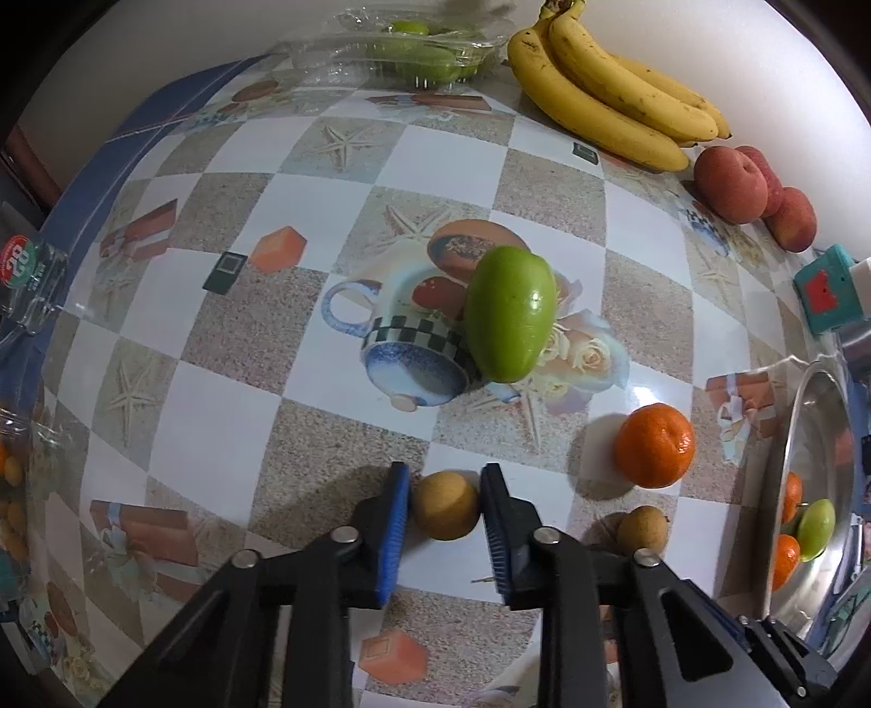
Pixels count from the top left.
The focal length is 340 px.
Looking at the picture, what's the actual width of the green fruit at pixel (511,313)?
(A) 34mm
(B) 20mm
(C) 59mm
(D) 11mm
(A)

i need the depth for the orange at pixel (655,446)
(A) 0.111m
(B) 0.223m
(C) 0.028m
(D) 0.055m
(A)

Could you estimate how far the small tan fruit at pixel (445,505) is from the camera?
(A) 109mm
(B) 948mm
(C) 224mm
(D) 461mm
(A)

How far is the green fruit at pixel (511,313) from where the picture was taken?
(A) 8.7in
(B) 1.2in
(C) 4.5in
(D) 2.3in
(C)

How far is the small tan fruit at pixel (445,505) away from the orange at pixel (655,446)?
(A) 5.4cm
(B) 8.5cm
(B)

